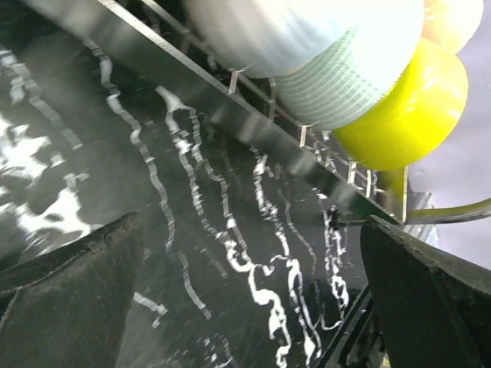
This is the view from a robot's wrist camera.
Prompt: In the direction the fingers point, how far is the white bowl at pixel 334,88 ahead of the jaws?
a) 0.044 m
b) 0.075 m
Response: b)

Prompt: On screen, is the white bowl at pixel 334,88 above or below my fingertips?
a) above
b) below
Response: a)

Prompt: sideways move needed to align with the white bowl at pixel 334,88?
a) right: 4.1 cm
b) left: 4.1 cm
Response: a)

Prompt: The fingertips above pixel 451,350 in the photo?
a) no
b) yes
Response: b)

